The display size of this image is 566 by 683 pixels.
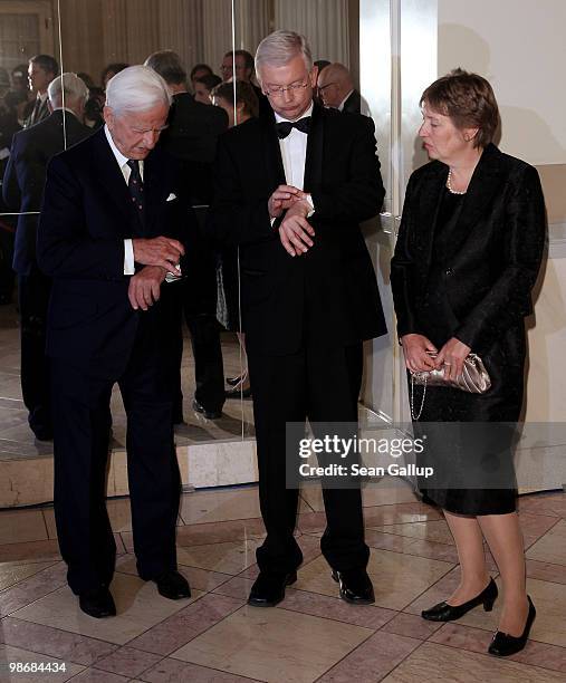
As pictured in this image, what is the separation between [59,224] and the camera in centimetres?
340

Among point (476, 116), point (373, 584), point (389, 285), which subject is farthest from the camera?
point (389, 285)

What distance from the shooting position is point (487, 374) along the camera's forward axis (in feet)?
10.3

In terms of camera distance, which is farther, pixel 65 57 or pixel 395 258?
pixel 65 57

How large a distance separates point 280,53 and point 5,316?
175 centimetres

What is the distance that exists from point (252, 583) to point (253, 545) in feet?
1.20

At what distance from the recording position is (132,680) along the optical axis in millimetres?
3172

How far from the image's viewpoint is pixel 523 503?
15.1 feet

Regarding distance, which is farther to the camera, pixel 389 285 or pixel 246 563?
pixel 389 285

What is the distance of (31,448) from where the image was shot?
4.62 meters

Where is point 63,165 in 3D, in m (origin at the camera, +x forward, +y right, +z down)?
(3.42, -0.67, -0.54)

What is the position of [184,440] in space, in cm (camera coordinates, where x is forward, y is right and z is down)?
(478, -42, 42)

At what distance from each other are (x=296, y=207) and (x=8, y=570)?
1723 millimetres

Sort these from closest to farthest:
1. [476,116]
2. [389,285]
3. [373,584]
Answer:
[476,116] < [373,584] < [389,285]

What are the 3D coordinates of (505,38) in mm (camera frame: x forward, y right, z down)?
(4426, 878, -1198)

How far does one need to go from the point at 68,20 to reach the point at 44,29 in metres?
0.10

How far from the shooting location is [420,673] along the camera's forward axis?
3.18m

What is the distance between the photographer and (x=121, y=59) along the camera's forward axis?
14.3 ft

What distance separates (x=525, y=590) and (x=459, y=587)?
27 cm

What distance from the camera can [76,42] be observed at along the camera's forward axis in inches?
170

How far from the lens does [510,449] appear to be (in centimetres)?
330

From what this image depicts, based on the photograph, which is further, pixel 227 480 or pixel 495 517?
pixel 227 480

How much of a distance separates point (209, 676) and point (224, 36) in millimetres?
2529
